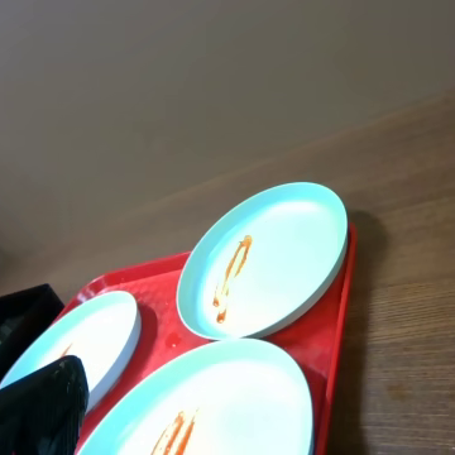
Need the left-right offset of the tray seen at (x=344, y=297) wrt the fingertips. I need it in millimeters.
45 mm right
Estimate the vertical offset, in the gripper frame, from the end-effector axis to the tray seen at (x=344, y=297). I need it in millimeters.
107 mm down
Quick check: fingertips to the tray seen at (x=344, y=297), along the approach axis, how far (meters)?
Approx. 0.189 m
